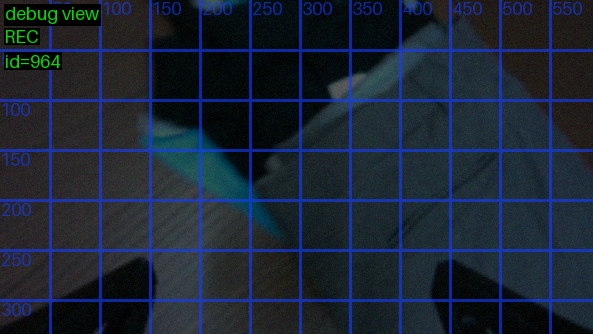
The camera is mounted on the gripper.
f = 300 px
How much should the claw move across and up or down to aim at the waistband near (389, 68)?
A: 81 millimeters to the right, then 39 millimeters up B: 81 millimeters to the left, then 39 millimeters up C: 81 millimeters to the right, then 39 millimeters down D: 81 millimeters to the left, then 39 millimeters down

A

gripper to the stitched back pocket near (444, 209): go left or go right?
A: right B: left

A

